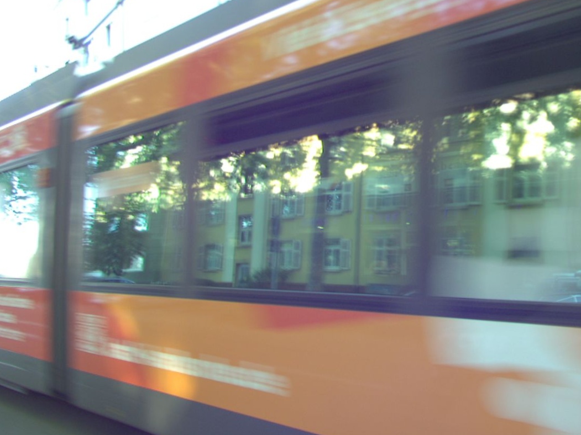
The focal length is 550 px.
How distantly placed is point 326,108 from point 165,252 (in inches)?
61.7

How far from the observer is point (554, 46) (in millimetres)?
2240

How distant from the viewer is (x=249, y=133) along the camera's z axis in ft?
11.1

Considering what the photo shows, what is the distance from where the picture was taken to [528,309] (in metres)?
4.61

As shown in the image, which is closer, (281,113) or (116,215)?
(281,113)

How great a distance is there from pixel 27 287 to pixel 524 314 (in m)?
4.62

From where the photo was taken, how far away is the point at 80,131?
4894mm

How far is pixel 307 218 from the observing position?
3155 mm

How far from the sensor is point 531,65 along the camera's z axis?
2.20 m

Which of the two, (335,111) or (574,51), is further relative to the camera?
(335,111)

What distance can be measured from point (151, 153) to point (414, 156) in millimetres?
2210

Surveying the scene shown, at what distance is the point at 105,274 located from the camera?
4.30 m

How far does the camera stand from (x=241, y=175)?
11.4 ft

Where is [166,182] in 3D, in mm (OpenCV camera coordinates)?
(-896, -238, 4048)

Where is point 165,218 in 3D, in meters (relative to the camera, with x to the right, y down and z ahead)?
(-0.89, 0.02, 3.98)

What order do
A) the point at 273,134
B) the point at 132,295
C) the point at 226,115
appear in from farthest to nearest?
the point at 132,295, the point at 226,115, the point at 273,134

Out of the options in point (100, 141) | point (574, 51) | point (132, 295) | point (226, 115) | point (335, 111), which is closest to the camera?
point (574, 51)

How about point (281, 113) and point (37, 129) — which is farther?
point (37, 129)

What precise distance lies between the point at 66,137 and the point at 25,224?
1.06 metres

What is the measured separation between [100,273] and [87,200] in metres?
0.62

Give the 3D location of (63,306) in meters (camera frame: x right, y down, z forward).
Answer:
(-2.01, 0.77, 4.92)

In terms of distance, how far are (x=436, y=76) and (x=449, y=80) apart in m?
0.06

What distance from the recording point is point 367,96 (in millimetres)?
2777
